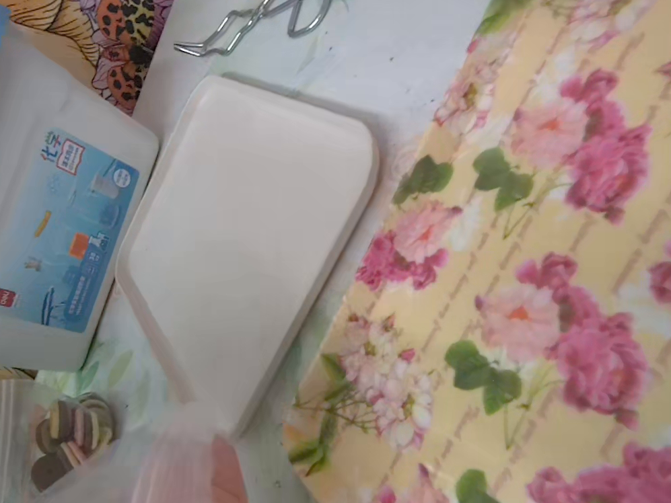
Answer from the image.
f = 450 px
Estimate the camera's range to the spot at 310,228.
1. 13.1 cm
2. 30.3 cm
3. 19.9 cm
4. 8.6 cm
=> 2
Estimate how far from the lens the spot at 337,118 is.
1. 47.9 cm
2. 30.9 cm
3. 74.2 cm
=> 2
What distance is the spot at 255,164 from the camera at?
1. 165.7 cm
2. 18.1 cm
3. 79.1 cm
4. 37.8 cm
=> 4
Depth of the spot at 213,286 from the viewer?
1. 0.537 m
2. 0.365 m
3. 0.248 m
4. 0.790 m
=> 2
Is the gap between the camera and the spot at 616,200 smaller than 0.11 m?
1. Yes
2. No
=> 2
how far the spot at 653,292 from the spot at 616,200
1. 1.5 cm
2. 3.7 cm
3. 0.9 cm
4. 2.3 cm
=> 2
